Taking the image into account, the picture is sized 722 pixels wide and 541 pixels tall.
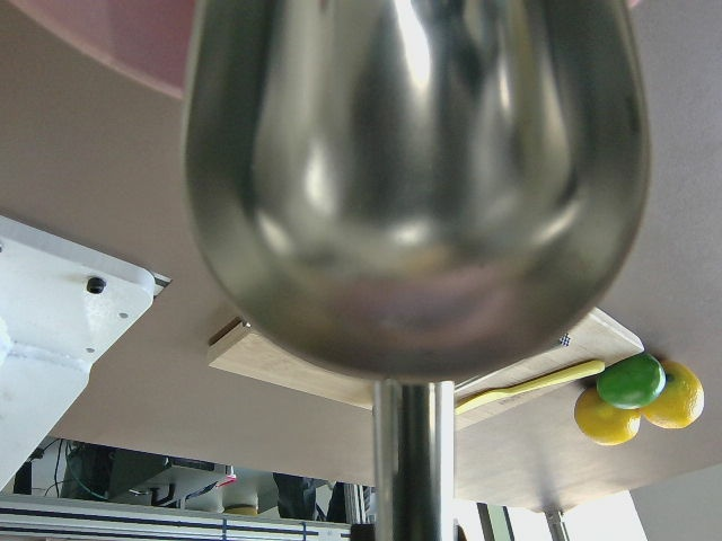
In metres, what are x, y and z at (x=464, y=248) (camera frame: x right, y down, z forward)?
(0.021, -0.004, 0.109)

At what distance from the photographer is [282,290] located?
0.111 metres

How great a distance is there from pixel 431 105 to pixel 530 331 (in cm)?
5.4

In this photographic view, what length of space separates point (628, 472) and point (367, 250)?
1011 millimetres

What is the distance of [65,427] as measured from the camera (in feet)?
1.748

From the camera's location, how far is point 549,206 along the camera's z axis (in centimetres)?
11.4

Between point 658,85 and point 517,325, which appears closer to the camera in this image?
point 517,325

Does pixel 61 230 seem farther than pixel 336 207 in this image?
Yes

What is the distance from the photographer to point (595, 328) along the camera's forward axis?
44.9cm

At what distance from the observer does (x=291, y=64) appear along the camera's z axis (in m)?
0.109

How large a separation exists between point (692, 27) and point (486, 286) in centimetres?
22.8

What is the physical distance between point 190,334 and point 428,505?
363mm

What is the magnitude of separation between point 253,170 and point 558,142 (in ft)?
0.223

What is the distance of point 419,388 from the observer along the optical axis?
9.4cm

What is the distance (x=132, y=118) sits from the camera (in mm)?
261

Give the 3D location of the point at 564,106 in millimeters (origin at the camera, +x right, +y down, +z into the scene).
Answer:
(46, -37, 118)

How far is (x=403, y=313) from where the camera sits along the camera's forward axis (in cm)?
10.6

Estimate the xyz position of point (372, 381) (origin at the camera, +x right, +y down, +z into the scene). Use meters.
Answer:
(0.002, 0.022, 0.102)

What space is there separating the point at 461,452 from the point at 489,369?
671 mm

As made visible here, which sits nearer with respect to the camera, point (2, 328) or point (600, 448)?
point (2, 328)

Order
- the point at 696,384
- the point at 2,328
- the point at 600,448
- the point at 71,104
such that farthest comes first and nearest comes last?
the point at 600,448 > the point at 696,384 > the point at 2,328 > the point at 71,104

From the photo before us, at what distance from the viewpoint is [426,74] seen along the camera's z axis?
0.108m

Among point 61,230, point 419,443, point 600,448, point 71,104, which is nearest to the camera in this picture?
point 419,443
